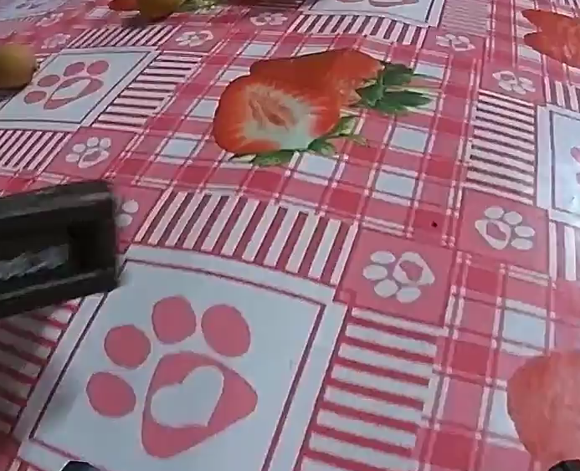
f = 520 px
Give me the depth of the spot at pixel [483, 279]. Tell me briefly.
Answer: The spot at pixel [483, 279] appears at a camera distance of 141 mm.
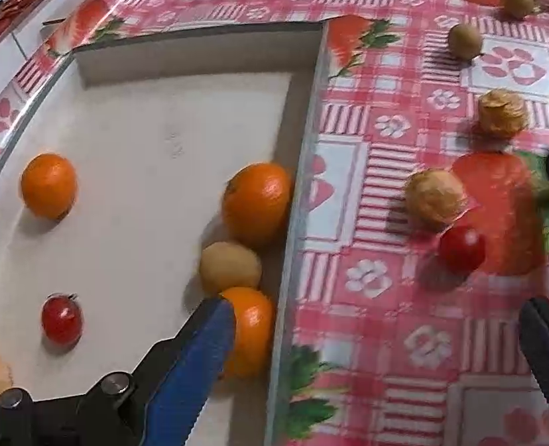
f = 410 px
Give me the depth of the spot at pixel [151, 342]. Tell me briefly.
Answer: The spot at pixel [151, 342] appears at a camera distance of 183 mm.
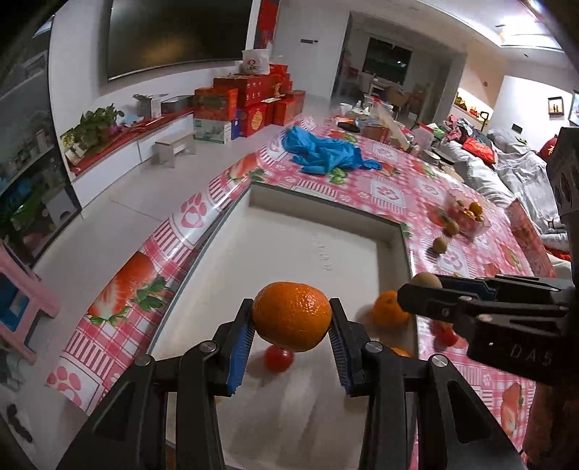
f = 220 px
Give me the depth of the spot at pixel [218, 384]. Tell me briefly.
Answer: The spot at pixel [218, 384] appears at a camera distance of 62 mm.
